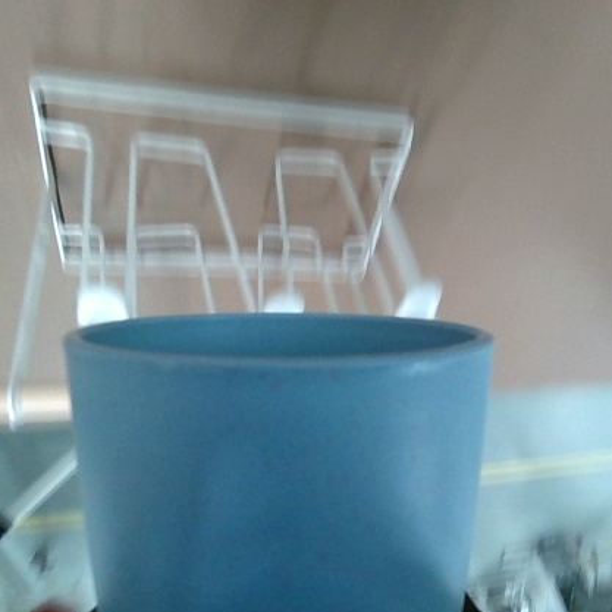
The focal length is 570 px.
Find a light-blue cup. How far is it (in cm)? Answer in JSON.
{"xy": [278, 465], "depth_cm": 8.5}
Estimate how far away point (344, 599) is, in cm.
9.1
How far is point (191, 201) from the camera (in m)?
0.388
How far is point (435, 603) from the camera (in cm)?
9.9
